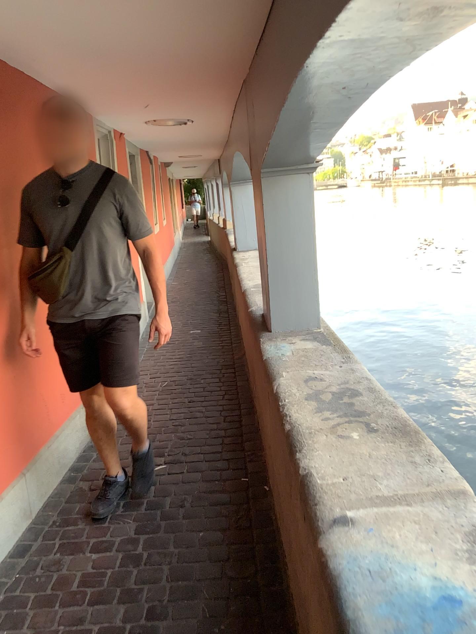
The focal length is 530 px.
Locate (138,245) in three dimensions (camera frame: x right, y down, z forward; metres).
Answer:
(-0.43, -0.30, 2.26)

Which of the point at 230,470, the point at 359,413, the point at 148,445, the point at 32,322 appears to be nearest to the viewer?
the point at 359,413

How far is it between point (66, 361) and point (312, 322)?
1290 mm

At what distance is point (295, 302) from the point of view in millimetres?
2799

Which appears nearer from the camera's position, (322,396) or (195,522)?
(322,396)

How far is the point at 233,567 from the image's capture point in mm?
1982

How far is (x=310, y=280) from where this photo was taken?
2801mm

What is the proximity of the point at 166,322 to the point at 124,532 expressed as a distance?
2.96 ft

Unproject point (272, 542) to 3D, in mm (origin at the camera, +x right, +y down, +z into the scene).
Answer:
(134, 905, 2105)

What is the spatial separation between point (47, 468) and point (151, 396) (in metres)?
1.21

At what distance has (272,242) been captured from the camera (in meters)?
2.76

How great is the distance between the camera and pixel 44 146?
2.36m

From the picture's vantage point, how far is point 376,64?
1247 millimetres

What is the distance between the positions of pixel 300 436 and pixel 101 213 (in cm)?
116

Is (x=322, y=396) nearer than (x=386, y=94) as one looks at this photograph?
No

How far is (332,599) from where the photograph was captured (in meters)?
1.04

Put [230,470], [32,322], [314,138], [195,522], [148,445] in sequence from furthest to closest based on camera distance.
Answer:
[148,445] > [230,470] > [32,322] > [195,522] > [314,138]

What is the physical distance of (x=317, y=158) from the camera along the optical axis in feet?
8.22

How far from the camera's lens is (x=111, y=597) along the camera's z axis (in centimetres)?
188

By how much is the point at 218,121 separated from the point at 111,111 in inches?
33.8

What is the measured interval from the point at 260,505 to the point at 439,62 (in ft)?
6.09

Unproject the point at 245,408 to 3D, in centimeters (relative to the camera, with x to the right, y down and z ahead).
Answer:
(4, 59, 333)

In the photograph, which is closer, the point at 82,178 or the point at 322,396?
the point at 322,396
